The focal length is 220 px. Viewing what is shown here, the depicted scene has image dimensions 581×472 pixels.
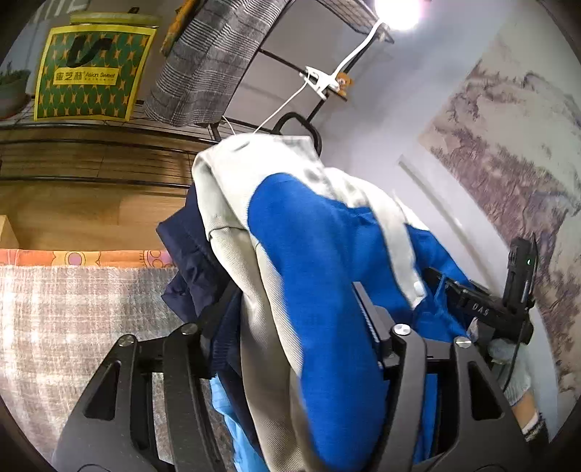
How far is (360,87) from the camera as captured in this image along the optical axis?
111.1cm

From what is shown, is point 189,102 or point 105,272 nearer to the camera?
point 105,272

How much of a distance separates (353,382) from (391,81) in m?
1.355

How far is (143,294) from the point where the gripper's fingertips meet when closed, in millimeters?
171

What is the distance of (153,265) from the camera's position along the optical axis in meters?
0.231

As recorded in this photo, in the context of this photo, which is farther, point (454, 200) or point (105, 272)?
point (454, 200)

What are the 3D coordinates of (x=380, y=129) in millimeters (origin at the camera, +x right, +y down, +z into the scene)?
(465, -532, 1031)

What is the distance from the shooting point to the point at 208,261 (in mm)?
117

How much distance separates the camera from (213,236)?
108mm

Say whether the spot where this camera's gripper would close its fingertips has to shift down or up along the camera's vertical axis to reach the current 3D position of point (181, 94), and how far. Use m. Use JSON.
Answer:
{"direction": "up", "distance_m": 0.324}

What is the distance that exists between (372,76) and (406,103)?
31.2 cm

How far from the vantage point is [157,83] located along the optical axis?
36.2 cm

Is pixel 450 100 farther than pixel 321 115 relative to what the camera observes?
No

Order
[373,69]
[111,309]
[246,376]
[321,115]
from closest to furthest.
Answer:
[246,376]
[111,309]
[373,69]
[321,115]

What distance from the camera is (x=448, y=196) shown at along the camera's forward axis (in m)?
0.770

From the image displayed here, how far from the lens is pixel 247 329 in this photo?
0.307ft

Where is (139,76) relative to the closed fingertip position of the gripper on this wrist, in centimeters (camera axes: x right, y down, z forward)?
(-37.0, -41.4, 22.7)

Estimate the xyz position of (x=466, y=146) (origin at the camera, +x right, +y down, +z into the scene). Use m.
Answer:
(0.740, -0.360, 0.691)

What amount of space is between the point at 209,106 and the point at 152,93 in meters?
0.150

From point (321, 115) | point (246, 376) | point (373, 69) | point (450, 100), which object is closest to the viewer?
point (246, 376)

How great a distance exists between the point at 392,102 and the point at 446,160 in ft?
1.454

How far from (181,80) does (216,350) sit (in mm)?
497

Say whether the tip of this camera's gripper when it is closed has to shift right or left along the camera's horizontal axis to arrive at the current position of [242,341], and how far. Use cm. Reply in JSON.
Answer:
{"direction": "left", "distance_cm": 2.2}

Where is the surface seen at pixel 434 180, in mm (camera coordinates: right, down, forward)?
(619, -222, 823)

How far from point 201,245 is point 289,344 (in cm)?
7.2

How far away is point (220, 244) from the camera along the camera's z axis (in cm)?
10.6

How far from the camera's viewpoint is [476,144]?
65.1 centimetres
